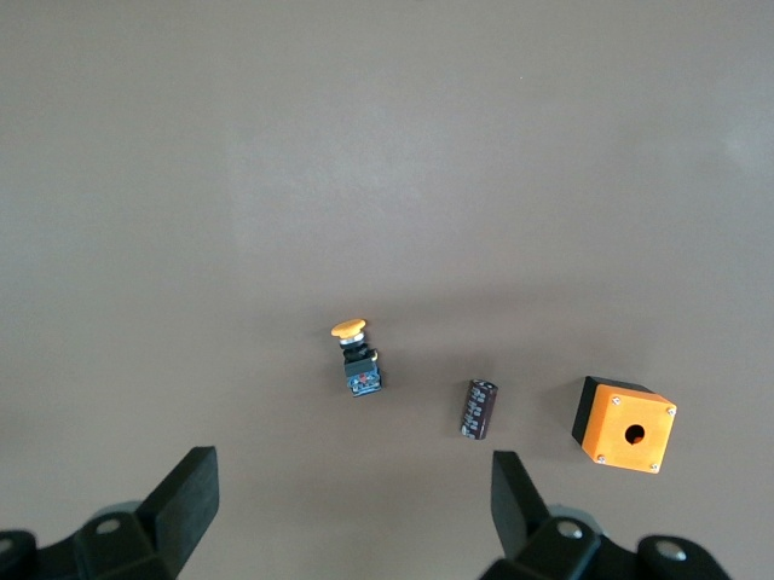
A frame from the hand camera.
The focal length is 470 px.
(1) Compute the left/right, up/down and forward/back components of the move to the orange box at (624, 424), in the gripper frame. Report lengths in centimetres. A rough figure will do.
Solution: right by 26 centimetres / down by 11 centimetres / forward by 30 centimetres
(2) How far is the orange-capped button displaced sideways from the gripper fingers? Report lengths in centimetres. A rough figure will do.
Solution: left by 2 centimetres
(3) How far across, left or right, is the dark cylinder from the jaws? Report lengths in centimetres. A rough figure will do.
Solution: right by 11 centimetres
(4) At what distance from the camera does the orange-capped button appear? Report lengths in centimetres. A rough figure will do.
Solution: 51 centimetres
